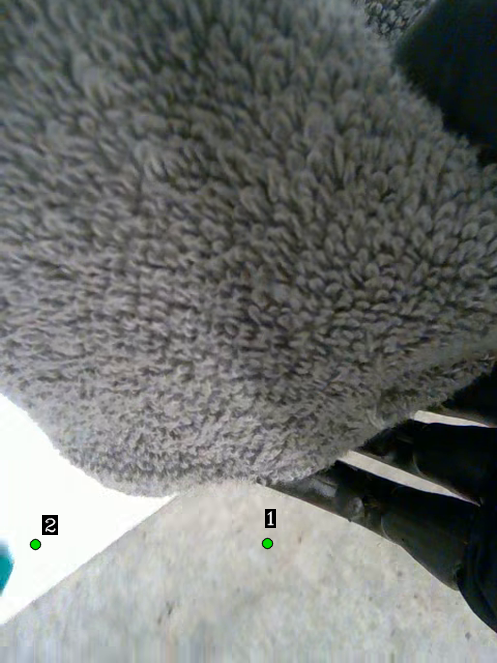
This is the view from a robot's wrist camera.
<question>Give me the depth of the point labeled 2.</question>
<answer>346 millimetres.</answer>
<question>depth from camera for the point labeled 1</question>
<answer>518 millimetres.</answer>
